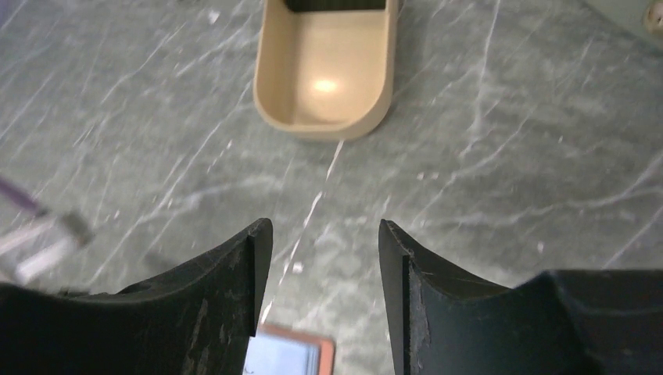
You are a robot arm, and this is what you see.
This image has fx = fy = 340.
Question: depth from camera for the beige oval tray near (323, 82)
Answer in inches. Number only.
Answer: 11.4

Question: What lateral offset do the fingertips have to make up to be aligned with the beige oval tray near (323, 82)? Answer in inches. Number only. Use signs: + is left.
Answer: 0.3

